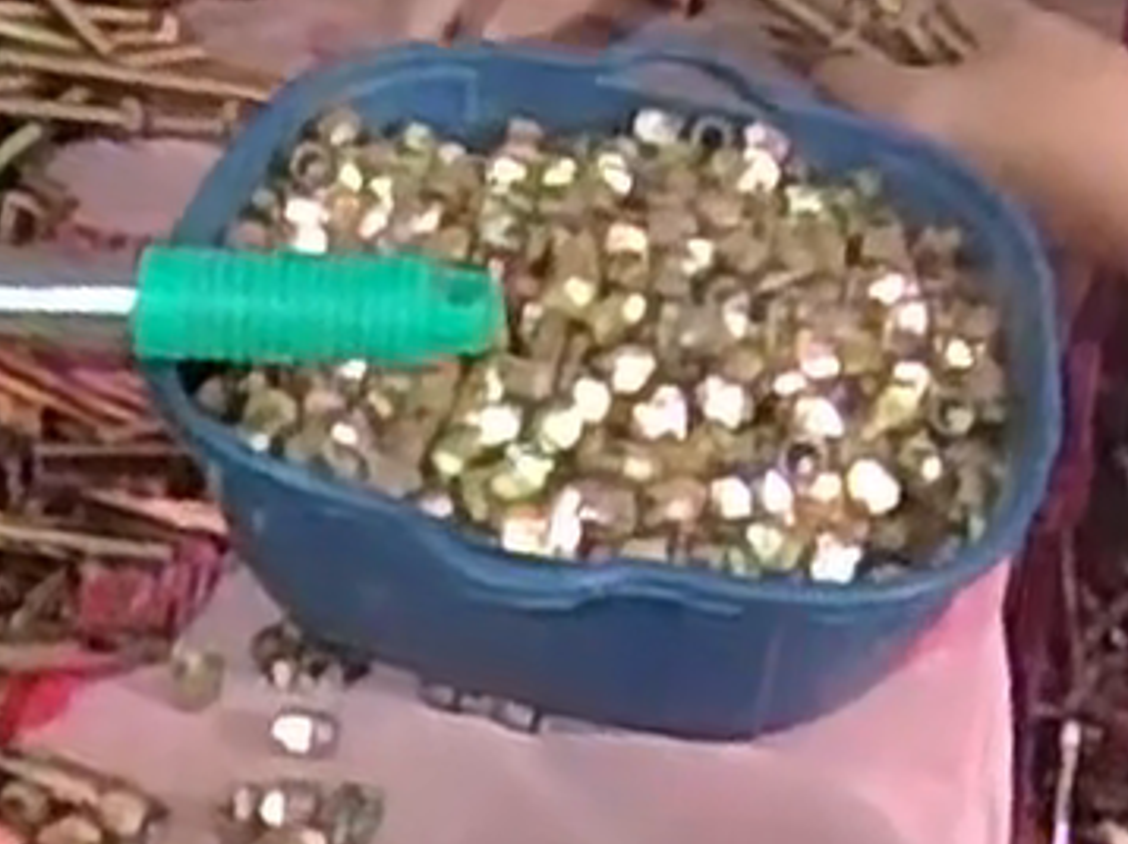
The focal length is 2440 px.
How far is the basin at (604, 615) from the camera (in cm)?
65.6
